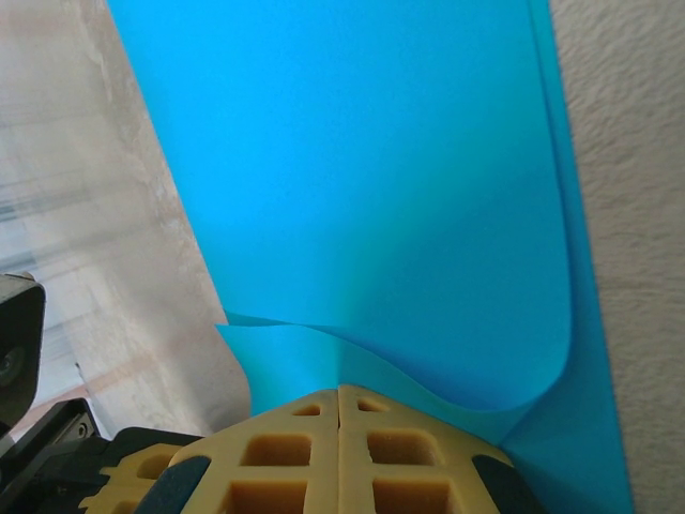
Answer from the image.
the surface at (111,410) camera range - 492 millimeters
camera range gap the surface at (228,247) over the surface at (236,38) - 32 millimeters
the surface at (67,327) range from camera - 530 millimeters
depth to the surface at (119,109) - 136 millimeters
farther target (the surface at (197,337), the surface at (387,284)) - The surface at (197,337)
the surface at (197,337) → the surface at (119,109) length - 83 millimeters
